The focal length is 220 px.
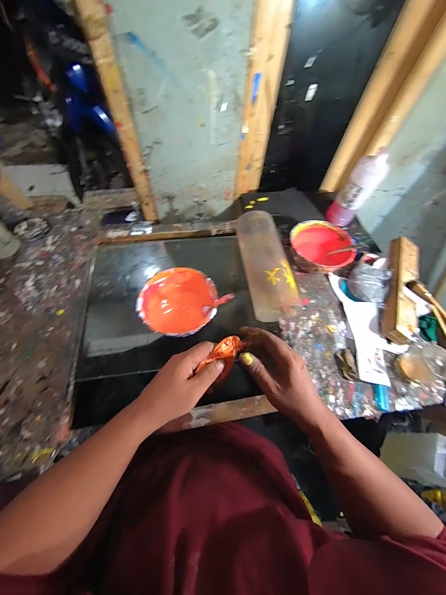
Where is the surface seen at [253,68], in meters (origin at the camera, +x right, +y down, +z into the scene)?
(0.072, -0.546, 0.520)

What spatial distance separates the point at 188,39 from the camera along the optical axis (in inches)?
18.23

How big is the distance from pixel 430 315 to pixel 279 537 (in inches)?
25.04

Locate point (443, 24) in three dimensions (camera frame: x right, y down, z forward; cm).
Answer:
(51.2, -63.3, 50.7)

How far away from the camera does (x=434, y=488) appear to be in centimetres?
59.4

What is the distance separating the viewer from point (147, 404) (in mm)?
299

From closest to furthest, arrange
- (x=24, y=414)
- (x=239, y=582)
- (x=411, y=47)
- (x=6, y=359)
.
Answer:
(x=239, y=582) < (x=24, y=414) < (x=6, y=359) < (x=411, y=47)

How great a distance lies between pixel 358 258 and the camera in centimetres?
67.1

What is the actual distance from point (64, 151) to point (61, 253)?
1.216m

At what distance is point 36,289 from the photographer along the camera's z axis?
0.586 meters

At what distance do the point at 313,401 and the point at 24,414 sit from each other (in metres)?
0.558

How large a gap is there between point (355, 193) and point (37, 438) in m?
0.975

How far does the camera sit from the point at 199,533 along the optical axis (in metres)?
0.259

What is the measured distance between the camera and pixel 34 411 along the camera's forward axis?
44.8cm

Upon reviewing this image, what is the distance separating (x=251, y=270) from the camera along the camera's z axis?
0.587 m

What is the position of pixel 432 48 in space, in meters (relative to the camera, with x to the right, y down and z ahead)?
(0.515, -0.614, 0.538)

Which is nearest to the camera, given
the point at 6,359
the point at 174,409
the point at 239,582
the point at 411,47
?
the point at 239,582

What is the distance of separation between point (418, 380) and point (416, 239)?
0.651 m

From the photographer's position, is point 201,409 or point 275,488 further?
point 201,409

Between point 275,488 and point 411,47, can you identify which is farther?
point 411,47

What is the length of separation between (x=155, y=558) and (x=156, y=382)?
178 mm

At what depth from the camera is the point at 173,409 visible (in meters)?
0.301
